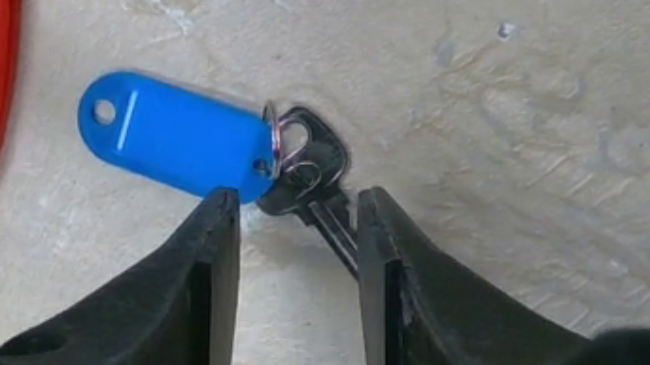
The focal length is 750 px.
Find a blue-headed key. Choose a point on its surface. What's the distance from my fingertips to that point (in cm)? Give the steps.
Where the fingertips would meet: at (297, 202), depth ≈ 15.0 cm
Blue-headed key: at (197, 142), depth ≈ 17.1 cm
Ahead = object depth − fingertip depth = 17.1 − 15.0 = 2.1 cm
Right of the fingertips ≈ -2.3 cm
Down from the fingertips ≈ -1.1 cm
Straight-line distance = √(ahead² + right² + down²) = √(2.1² + (-2.3)² + (-1.1)²) = 3.3 cm
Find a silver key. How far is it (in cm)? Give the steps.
Location: (310, 190)
Opposite edges: (262, 197), (343, 190)
Size in pixels = √((343 − 262)² + (197 − 190)²) = 81 px
Physical size ≈ 1.9 cm
Depth = focal length × physical size / size in pixels = 750 × 1.9 / 81 = 17.6 cm
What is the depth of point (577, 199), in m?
0.166
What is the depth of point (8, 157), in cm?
17.9
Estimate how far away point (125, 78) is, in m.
0.171
